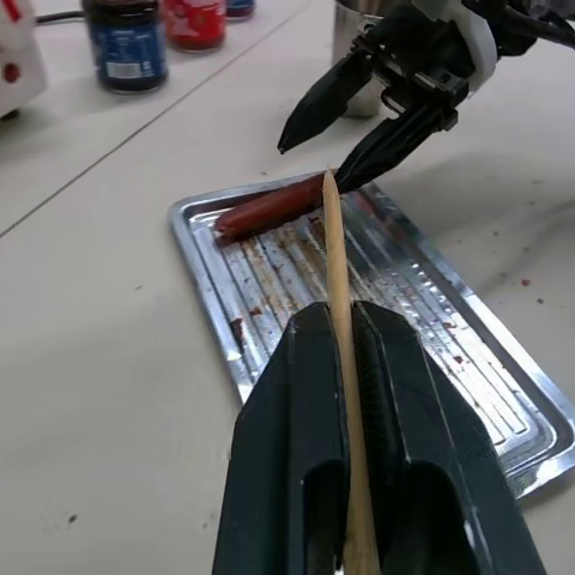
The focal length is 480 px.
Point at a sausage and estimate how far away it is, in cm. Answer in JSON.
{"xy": [290, 203], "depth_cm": 28.3}
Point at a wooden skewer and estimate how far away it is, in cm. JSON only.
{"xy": [359, 551], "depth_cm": 6.7}
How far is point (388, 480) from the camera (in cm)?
6.2
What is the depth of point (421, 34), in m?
0.26
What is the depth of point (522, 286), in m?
0.28
